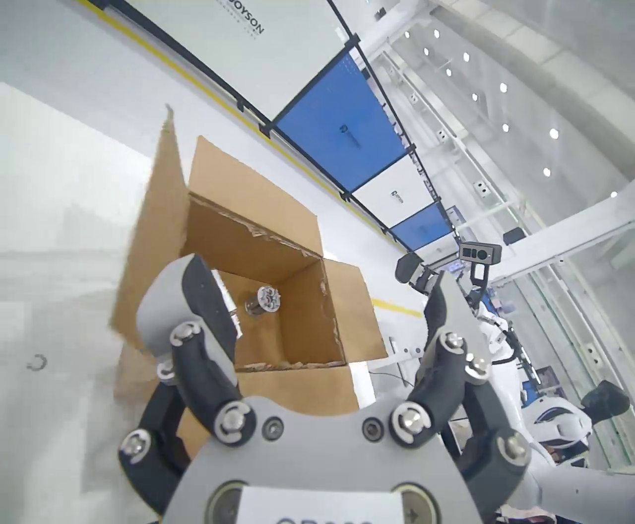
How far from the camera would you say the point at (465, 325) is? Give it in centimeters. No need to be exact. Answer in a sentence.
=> The point at (465, 325) appears at a camera distance of 9cm.
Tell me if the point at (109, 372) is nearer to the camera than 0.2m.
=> No.
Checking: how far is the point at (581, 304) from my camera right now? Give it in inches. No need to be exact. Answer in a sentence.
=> The depth of the point at (581, 304) is 187in.
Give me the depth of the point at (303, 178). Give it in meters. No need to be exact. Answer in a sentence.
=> Seen from the camera, the point at (303, 178) lies at a depth of 2.74m.
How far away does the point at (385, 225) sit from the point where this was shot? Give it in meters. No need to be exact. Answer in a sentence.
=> The point at (385, 225) appears at a camera distance of 4.46m.
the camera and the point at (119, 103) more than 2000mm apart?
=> No.
